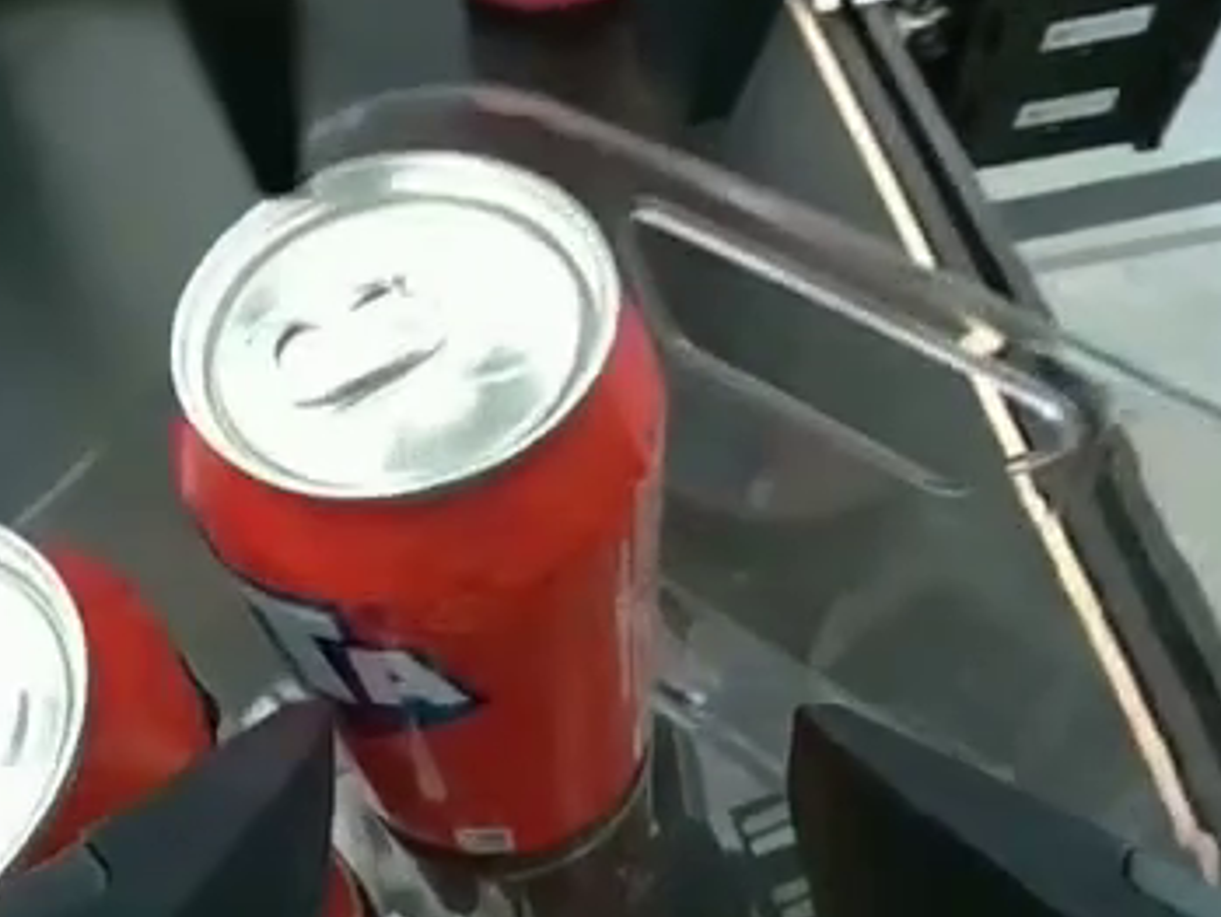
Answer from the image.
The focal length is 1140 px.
How far does the can at column 421, row 390 lie from the point of view of this shot (millimetres)? ~121 mm
The can at column 421, row 390 width (millimetres)? ~54 mm
